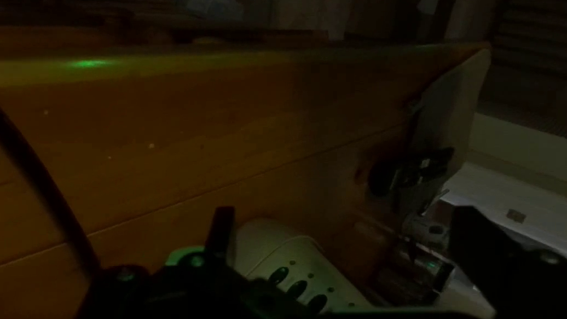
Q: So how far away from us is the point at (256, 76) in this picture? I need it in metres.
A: 0.261 m.
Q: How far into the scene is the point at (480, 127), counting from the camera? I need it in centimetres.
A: 172.6 cm.
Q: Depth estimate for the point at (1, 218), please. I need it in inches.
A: 6.8 in.
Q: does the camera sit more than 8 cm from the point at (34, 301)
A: Yes.
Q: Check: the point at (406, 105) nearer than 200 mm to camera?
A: No.
